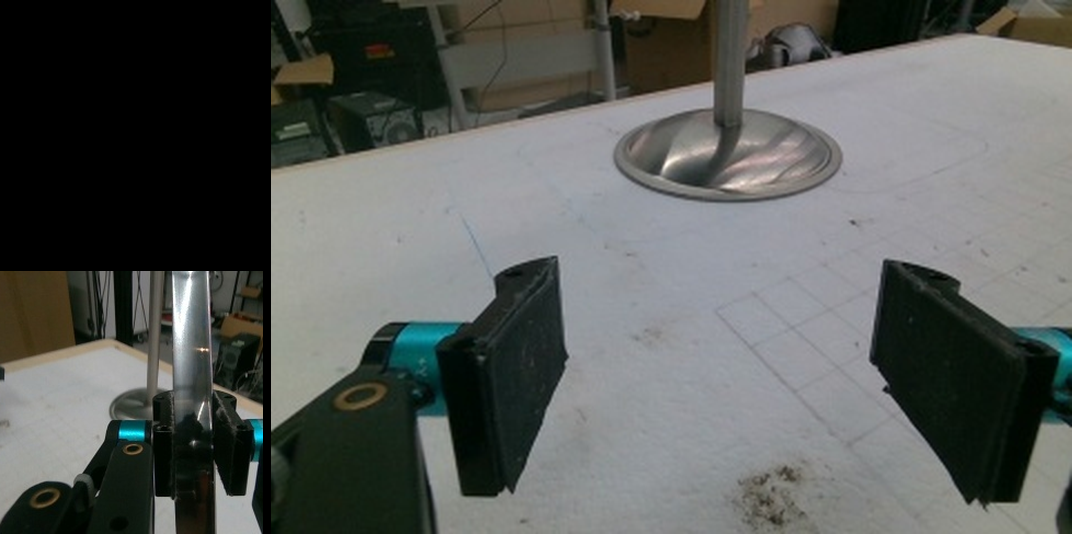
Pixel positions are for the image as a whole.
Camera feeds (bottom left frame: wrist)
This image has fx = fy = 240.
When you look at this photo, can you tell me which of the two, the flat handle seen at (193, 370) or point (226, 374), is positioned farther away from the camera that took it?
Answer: point (226, 374)
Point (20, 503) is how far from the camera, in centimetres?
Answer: 5.4 cm
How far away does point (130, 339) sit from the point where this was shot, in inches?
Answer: 62.2 in
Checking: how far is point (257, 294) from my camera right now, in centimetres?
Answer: 255.6 cm
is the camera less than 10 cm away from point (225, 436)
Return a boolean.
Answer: true
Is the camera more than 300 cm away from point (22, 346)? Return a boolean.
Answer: false
